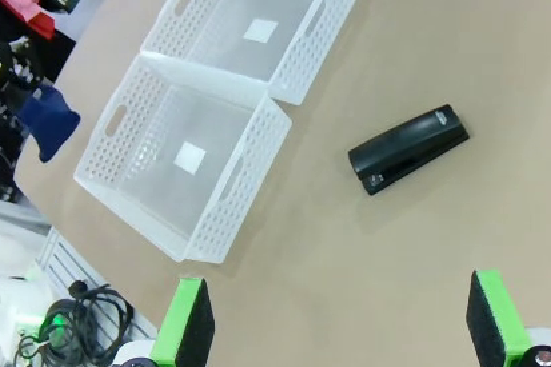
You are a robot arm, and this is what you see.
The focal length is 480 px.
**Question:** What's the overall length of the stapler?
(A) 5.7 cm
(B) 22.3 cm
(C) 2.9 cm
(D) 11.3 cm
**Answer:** (D)

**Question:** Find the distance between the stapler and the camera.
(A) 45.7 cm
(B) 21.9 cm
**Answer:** (A)

